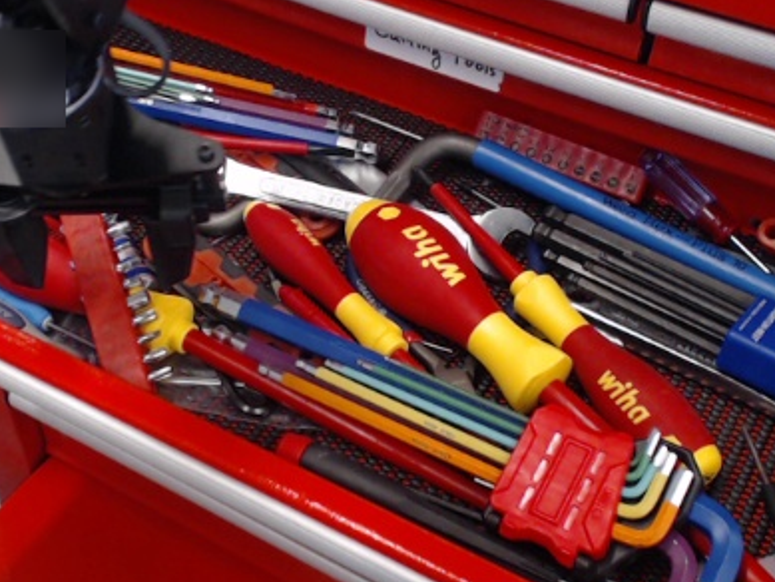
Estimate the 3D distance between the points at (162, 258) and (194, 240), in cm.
1.5
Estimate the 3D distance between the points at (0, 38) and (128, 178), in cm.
7.2
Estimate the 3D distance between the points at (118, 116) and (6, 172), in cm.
4.0
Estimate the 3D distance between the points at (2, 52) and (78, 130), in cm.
3.7
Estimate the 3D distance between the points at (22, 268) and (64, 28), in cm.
12.8
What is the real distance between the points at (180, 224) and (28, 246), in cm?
6.9
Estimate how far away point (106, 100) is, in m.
0.387
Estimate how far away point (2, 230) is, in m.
0.403
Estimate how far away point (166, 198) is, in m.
0.400
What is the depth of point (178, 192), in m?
0.400
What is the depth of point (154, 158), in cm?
39.1
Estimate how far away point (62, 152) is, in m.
0.371
